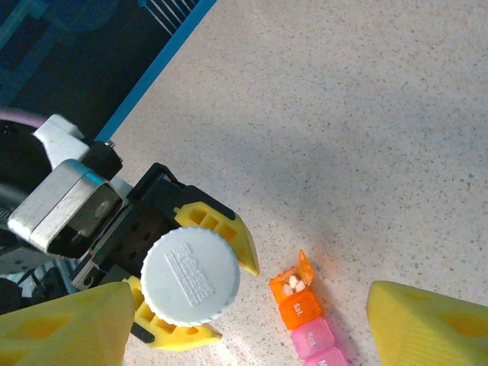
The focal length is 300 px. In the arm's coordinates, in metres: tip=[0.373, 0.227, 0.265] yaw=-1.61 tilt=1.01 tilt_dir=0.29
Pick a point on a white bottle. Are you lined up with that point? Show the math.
White bottle: at (191, 277)
Spot straight below the gripper: (367, 323)
Error right in the image: about -0.035 m
Error up in the image: about 0.012 m
Image right, in the arm's axes = (cos(yaw), sin(yaw)) = (cos(-1.61), sin(-1.61)) = (-0.039, -0.999)
Image up, in the arm's axes = (-sin(yaw), cos(yaw)) = (0.999, -0.039)
Move = error right * image right + error up * image up = -0.035 * (-0.039, -0.999) + 0.012 * (0.999, -0.039) = (0.013, 0.034) m
Target = tip + move = (0.373, 0.227) + (0.013, 0.034) = (0.386, 0.261) m
Distance to move = sqrt(0.013^2 + 0.034^2) = 0.036 m
Lined up (within 0.02 m)? 0.036 >= 0.02, so no
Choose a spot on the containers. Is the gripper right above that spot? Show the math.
Containers: at (308, 324)
Spot straight below the gripper: (367, 323)
Error right in the image: about -0.054 m
Error up in the image: about 0.000 m
Image right, in the arm's axes = (cos(yaw), sin(yaw)) = (cos(-1.61), sin(-1.61)) = (-0.039, -0.999)
Image up, in the arm's axes = (-sin(yaw), cos(yaw)) = (0.999, -0.039)
Move = error right * image right + error up * image up = -0.054 * (-0.039, -0.999) + 0.000 * (0.999, -0.039) = (0.002, 0.054) m
Target = tip + move = (0.373, 0.227) + (0.002, 0.054) = (0.375, 0.281) m
Distance to move = sqrt(0.002^2 + 0.054^2) = 0.054 m
Lined up (within 0.02 m)? 0.054 >= 0.02, so no
